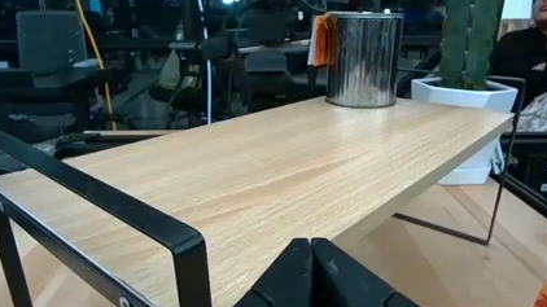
Is the spot at (287, 236) less than 10 inches from the camera? Answer yes or no. yes
What depth does the camera see the spot at (101, 224) at? 7.0 inches
Distance of the spot at (151, 51) from the lens? 99.5 inches
